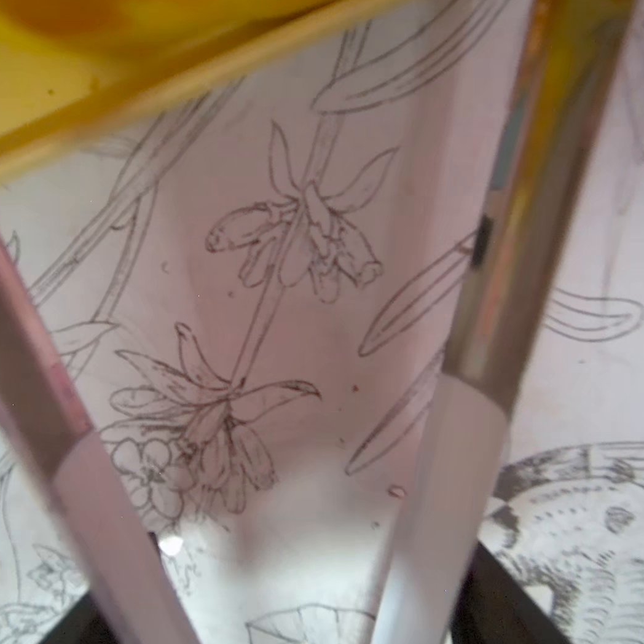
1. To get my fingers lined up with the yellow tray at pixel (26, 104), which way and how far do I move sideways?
58 millimeters to the left
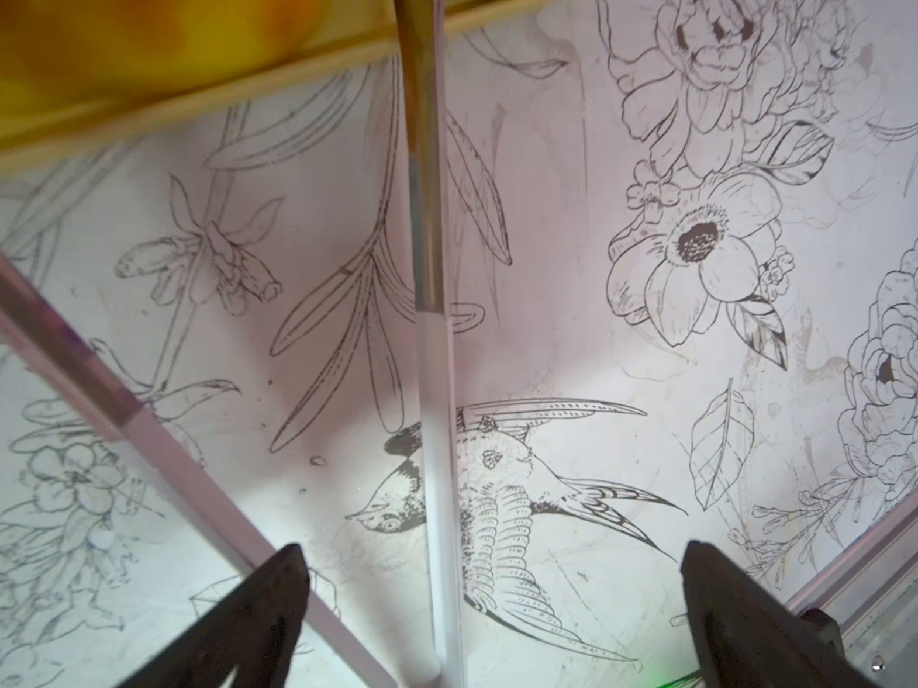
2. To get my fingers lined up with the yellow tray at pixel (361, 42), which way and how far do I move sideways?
41 millimeters to the left
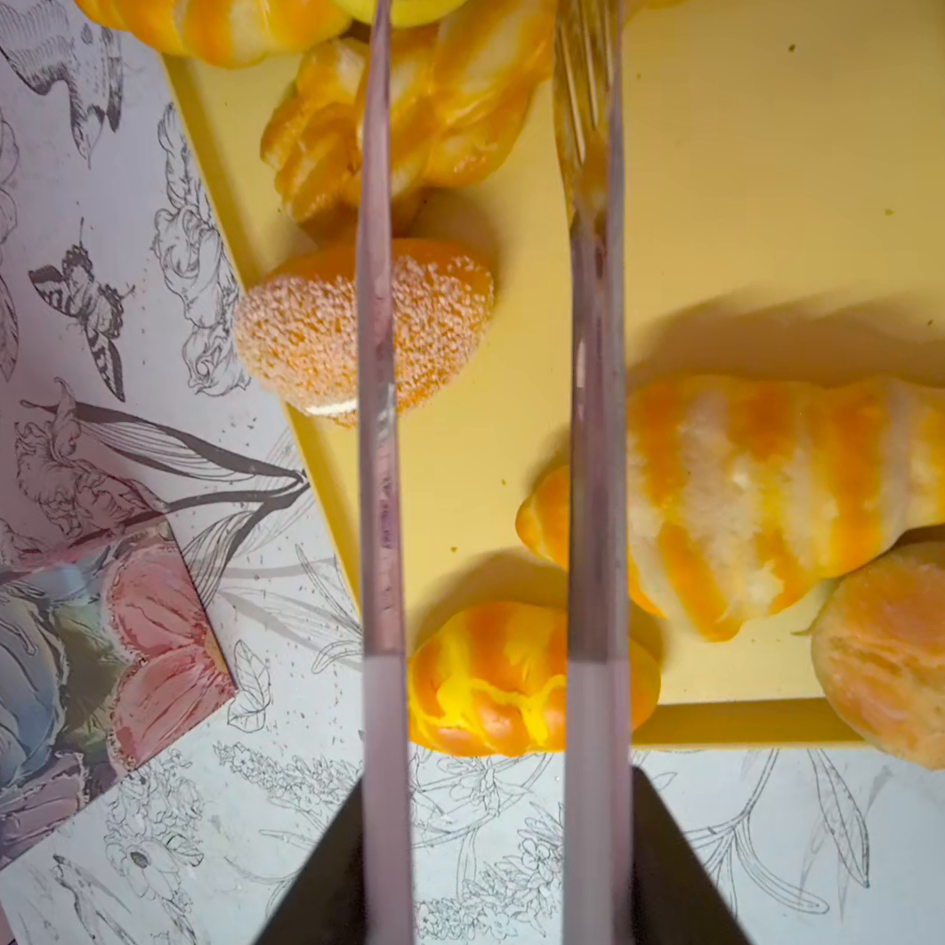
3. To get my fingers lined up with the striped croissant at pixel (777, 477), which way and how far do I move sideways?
75 millimeters to the right
